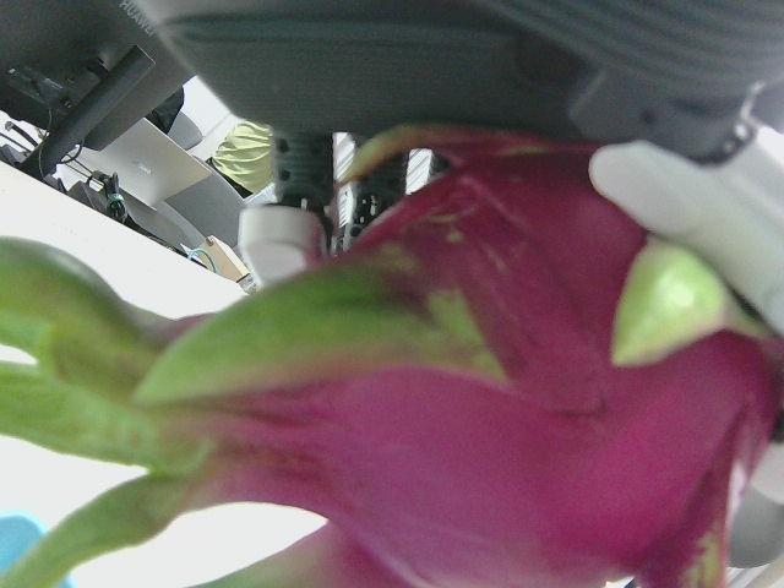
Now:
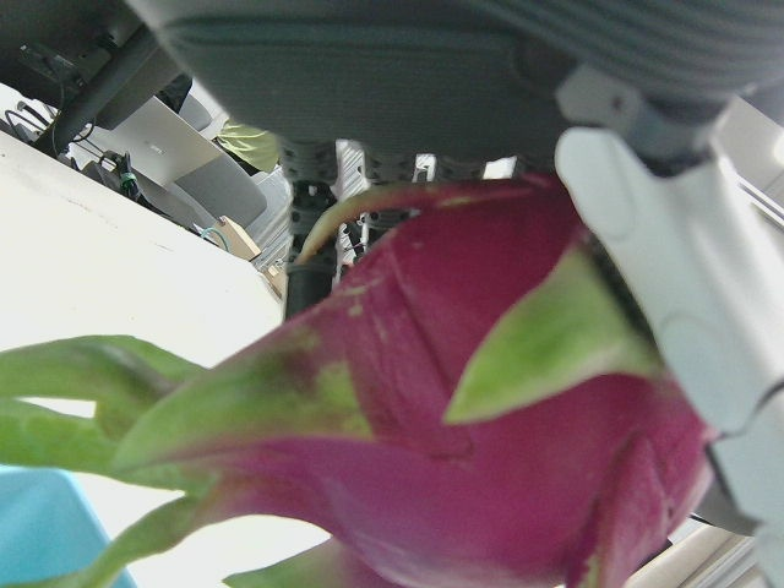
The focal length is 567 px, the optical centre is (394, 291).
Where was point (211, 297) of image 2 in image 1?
hidden
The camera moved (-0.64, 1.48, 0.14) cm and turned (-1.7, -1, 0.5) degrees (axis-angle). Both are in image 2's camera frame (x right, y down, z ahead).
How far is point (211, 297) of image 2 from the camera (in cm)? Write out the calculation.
In image 1: hidden, so can't triangulate
Depth ≈ 99.4 cm
